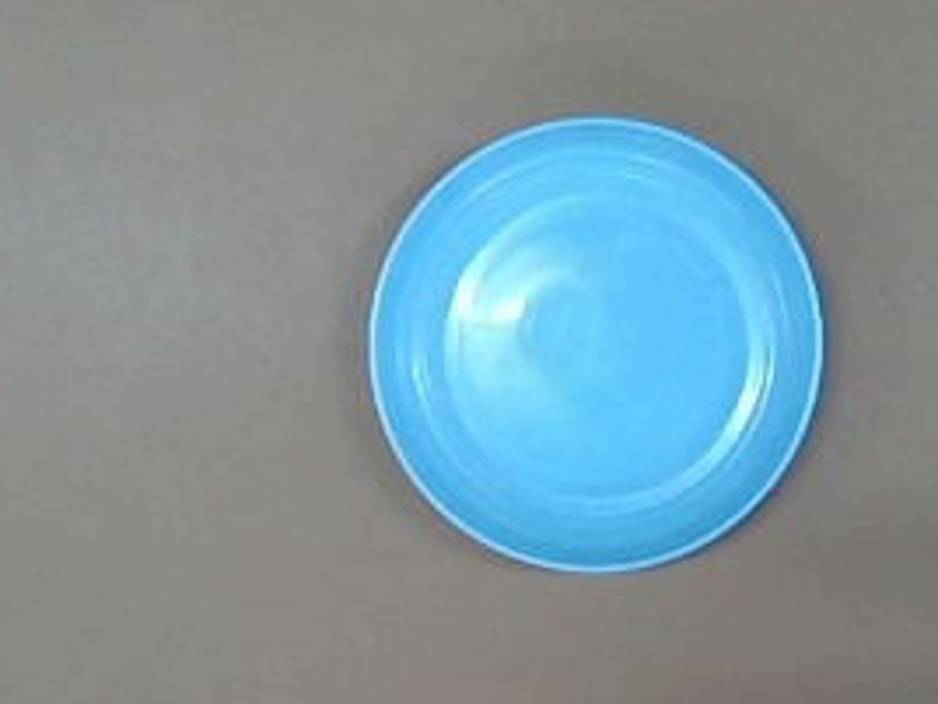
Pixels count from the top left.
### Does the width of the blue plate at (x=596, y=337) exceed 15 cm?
yes

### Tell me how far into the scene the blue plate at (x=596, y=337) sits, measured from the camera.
62.1 cm

